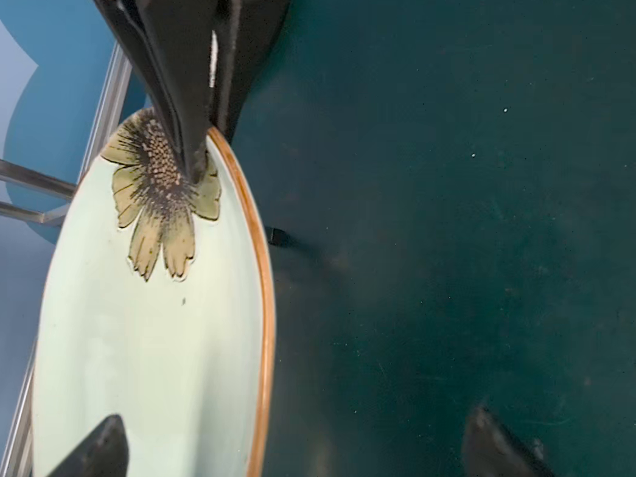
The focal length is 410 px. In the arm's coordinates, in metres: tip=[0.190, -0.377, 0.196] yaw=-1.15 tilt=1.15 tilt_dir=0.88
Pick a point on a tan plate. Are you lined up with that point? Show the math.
Tan plate: pixel (155, 347)
Going straight down, the gripper lands at: (536, 427)
Offset right in the image: about -0.088 m
Offset up in the image: about 0.028 m
Image right, in the arm's axes = (cos(yaw), sin(yaw)) = (cos(-1.15), sin(-1.15)) = (0.408, -0.913)
Image up, in the arm's axes = (-sin(yaw), cos(yaw)) = (0.913, 0.408)
Move = offset right * image right + offset up * image up = -0.088 * (0.408, -0.913) + 0.028 * (0.913, 0.408) = (-0.010, 0.092) m
New position = tip + move = (0.190, -0.377) + (-0.010, 0.092) = (0.180, -0.285) m
Length of the move = sqrt((-0.010)^2 + 0.092^2) = 0.093 m
Lined up (within 0.02 m)? 0.093 >= 0.02, so no
